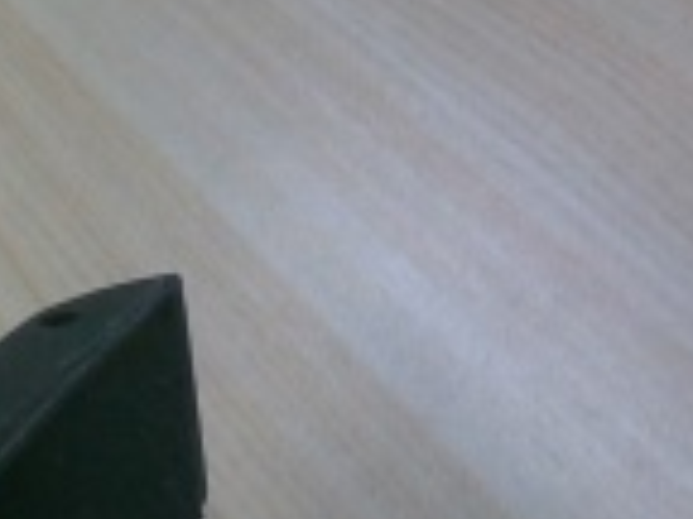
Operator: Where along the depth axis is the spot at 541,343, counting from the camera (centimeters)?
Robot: 12.3 centimeters or so.
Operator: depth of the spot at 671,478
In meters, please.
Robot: The spot at 671,478 sits about 0.110 meters away.
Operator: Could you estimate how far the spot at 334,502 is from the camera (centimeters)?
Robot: Somewhere near 11.9 centimeters.
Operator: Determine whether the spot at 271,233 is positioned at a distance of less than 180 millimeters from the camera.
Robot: Yes
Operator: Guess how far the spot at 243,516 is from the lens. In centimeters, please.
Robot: Around 12.2 centimeters.
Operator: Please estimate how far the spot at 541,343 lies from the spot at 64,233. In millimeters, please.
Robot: About 67 millimeters, straight-line.
